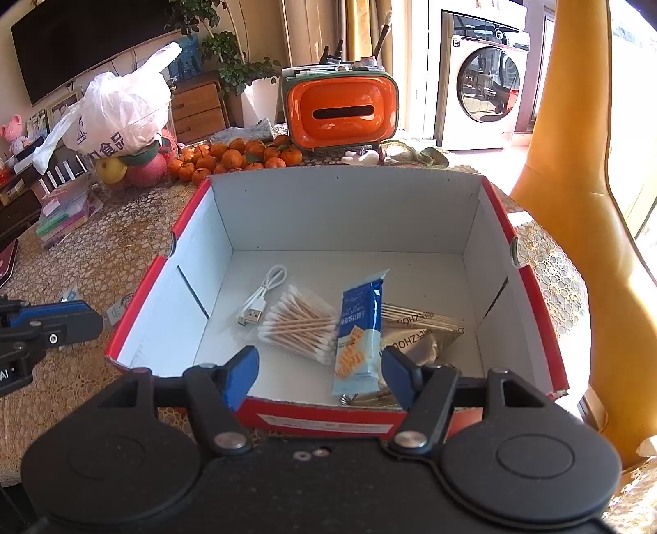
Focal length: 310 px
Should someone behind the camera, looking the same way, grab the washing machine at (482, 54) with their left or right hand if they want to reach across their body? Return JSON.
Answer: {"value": "left"}
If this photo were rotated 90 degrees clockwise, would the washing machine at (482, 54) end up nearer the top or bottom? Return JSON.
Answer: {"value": "bottom"}
